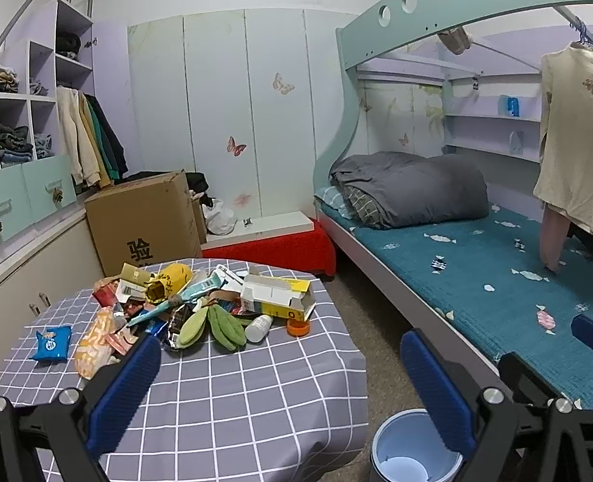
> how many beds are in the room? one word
one
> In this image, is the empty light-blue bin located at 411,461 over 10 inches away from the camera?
Yes.
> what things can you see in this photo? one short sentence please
a table with a pile of packets and wrappers, a cardboard box, a bed with bedding, a bin, hanging clothes and some robot gripper parts.
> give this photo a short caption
robot grippers in a cluttered bedroom
